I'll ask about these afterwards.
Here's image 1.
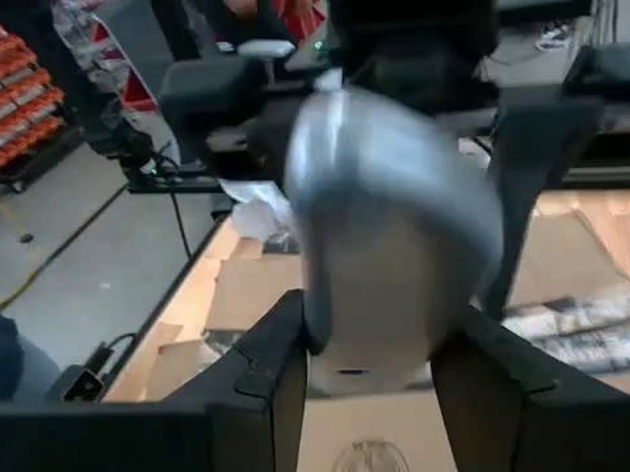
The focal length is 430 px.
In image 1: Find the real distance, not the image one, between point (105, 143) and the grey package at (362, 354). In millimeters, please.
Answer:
848 millimeters
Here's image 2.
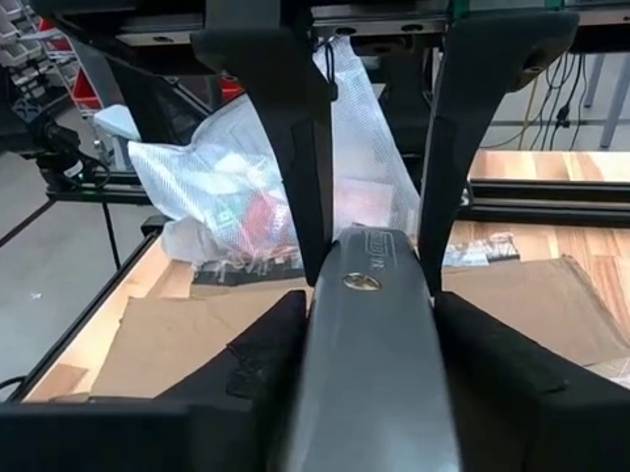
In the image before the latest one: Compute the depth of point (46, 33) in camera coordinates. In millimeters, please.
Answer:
696 millimeters
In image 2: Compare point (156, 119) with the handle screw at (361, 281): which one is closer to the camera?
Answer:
the handle screw at (361, 281)
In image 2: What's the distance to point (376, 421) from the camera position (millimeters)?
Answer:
62 millimeters
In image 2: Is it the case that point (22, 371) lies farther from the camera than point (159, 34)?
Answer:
yes
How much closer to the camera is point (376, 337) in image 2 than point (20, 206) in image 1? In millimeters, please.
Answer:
2933 millimeters
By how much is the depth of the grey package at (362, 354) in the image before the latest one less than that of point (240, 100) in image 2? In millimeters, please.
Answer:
407 millimeters
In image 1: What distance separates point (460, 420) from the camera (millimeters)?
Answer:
81 millimeters
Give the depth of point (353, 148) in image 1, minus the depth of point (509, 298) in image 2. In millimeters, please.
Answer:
-261 millimeters
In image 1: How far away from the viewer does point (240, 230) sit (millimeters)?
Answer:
668 millimeters
